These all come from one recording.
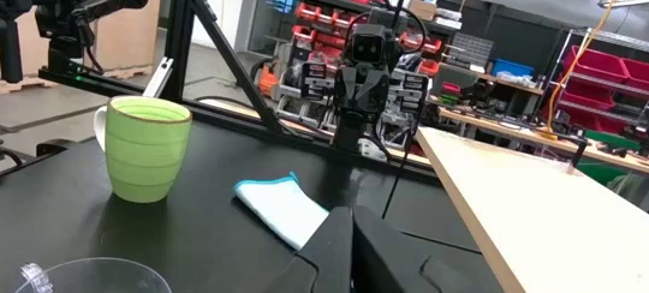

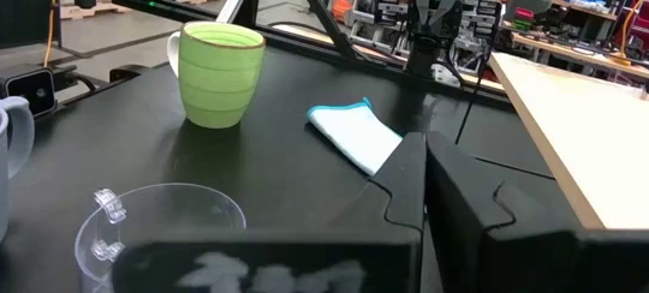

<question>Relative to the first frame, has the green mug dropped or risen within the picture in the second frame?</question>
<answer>Risen.</answer>
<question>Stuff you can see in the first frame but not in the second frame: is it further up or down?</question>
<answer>Up.</answer>
